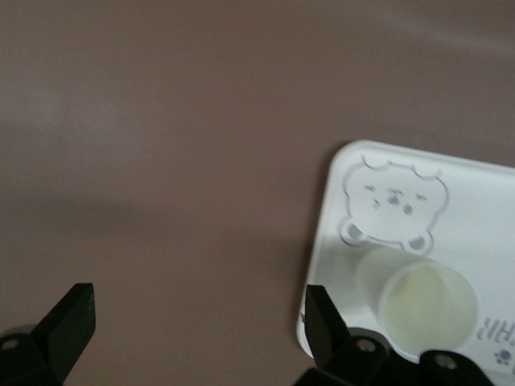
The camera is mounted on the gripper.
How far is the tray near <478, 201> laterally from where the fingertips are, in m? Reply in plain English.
The arm's lateral step to align the jaws with the tray near <478, 201> is 0.261 m right.
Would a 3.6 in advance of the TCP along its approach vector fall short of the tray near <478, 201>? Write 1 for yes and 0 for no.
1
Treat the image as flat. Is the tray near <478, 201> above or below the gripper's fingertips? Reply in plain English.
The tray near <478, 201> appears above the gripper's fingertips in the image.
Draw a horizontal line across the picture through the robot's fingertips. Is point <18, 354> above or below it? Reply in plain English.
In the picture, point <18, 354> is below the robot's fingertips.
